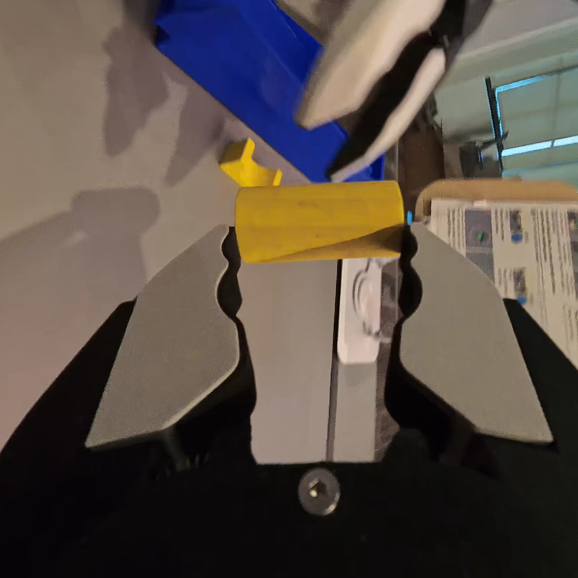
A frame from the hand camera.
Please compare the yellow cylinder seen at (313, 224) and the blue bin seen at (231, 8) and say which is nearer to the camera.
yellow cylinder
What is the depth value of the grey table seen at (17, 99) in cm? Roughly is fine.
22
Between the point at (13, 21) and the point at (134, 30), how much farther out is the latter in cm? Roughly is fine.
6
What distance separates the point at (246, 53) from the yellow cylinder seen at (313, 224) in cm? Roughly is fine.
22
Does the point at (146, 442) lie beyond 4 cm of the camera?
Yes.
